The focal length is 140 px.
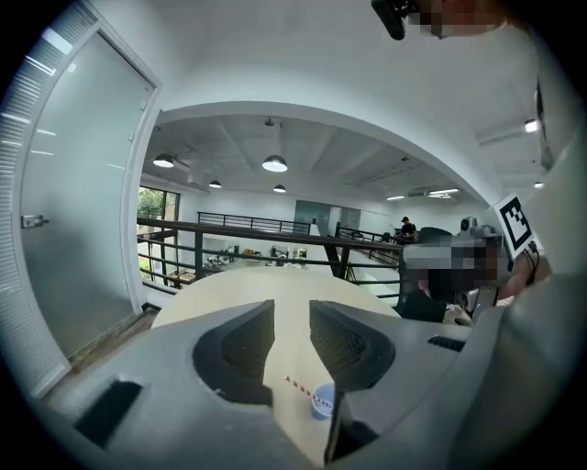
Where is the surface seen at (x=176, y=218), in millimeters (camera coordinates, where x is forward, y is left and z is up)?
(5266, 5424, 705)

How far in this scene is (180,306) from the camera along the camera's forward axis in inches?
15.91

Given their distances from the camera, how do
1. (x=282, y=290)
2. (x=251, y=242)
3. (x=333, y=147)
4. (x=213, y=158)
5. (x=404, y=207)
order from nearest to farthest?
1. (x=282, y=290)
2. (x=333, y=147)
3. (x=213, y=158)
4. (x=404, y=207)
5. (x=251, y=242)

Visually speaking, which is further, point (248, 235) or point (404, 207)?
point (404, 207)

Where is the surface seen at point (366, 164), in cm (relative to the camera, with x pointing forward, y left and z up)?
(474.7, -283.8, 268.7)

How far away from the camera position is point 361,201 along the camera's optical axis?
7.208 m

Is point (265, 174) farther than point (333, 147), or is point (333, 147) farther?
point (265, 174)

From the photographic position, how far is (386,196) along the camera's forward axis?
7.142 meters

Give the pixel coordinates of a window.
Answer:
(151, 205)

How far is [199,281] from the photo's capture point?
613 millimetres

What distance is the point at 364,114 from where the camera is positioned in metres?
1.056

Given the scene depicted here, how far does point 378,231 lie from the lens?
750.2cm

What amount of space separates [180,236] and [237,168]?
4252 millimetres

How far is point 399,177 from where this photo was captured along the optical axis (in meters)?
4.740

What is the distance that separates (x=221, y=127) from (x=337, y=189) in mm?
5902

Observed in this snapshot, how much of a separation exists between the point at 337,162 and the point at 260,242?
6147 mm

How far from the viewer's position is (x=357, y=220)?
764.6 cm

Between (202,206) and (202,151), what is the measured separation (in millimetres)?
3303
